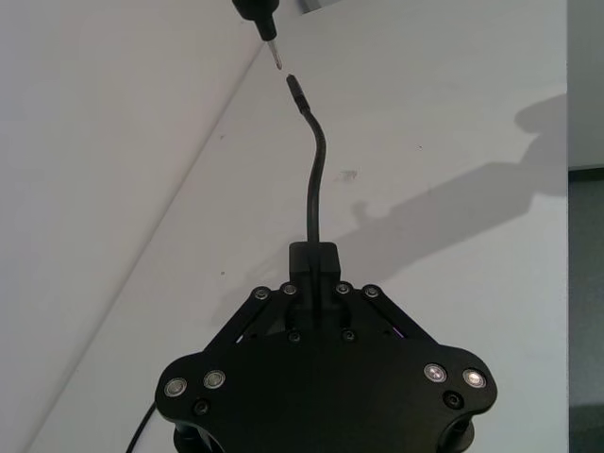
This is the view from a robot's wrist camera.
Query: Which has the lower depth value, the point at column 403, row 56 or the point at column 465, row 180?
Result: point at column 465, row 180
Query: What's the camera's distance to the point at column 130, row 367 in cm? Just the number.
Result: 46.0
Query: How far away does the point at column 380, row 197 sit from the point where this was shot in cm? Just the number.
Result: 43.5
